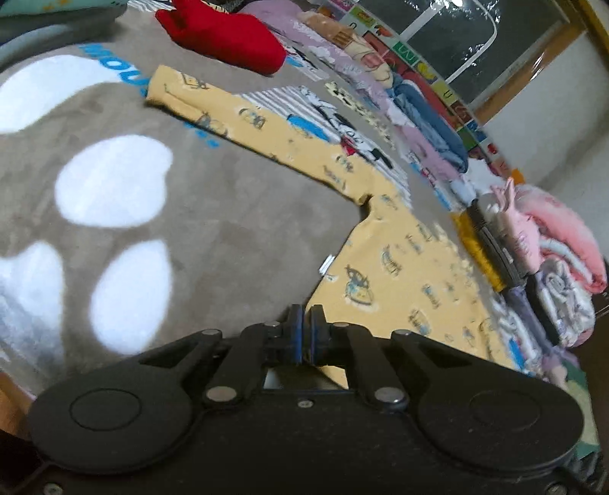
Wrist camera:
Input: From the camera, how far is pixel (372, 100)?
Output: 116.1 centimeters
Input: From the camera's point of view, is pixel (322, 10) more than 300 centimeters away? Reply YES or NO.
Output: NO
Input: How far does the camera sit from pixel (123, 348)?
Output: 8.9 centimeters
Input: How far does the camera sit from pixel (279, 134)?
Output: 28.8 centimeters
Input: Pick the farther one: pixel (307, 153) or pixel (271, 67).
Output: pixel (271, 67)
Input: i need the depth for pixel (433, 75)
Output: 139.3 centimeters
Input: Say how far pixel (279, 134) is from pixel (307, 153).
Output: 4.1 centimeters
